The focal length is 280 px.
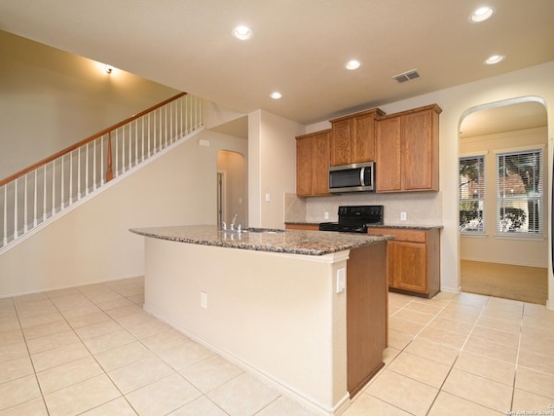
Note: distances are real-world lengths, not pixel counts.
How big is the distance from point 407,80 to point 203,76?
8.23ft

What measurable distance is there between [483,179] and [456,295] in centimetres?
361

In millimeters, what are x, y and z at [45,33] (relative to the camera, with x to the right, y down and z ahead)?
(-2057, -1548, 2480)

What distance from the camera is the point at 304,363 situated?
160 cm

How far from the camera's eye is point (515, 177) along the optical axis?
5.60 metres

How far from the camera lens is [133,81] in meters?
5.77

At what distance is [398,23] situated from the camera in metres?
2.37

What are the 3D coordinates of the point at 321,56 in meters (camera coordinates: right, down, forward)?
(0.47, -1.57, 2.88)

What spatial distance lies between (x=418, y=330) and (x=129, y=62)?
13.0 feet

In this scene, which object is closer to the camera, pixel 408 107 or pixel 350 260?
pixel 350 260

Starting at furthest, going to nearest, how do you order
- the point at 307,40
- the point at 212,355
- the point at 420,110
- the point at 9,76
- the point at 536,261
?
the point at 536,261 > the point at 9,76 > the point at 420,110 > the point at 307,40 > the point at 212,355

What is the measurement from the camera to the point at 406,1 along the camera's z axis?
2105 millimetres

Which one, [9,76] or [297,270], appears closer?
[297,270]

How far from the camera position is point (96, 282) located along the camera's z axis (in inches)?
168

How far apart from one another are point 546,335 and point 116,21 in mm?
4556

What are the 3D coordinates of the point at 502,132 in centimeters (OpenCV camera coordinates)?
(466, -154, 573)

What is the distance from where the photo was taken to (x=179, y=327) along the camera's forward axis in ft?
8.48

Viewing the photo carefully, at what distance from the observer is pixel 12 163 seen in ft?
14.4

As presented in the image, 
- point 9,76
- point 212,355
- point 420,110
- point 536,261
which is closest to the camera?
point 212,355

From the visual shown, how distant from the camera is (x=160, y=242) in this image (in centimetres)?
289

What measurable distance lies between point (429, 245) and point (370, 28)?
8.25ft

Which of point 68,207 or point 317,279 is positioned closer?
point 317,279

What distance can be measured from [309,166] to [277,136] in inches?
29.2
